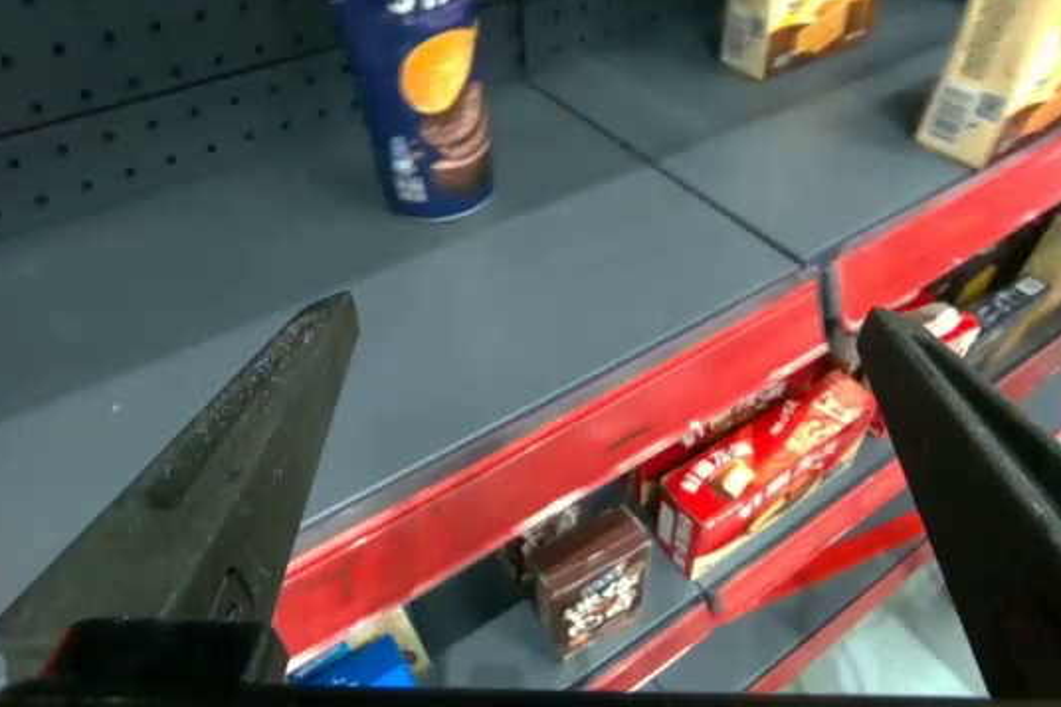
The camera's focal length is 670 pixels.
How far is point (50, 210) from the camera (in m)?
0.389
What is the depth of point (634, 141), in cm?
43.3
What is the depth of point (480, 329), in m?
0.319
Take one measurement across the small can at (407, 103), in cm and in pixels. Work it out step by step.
Physical span: about 6.1 cm
Edges: (364, 114), (481, 85)
Span in pixels = sqrt((481 - 364)^2 + (114 - 85)^2) = 121 px
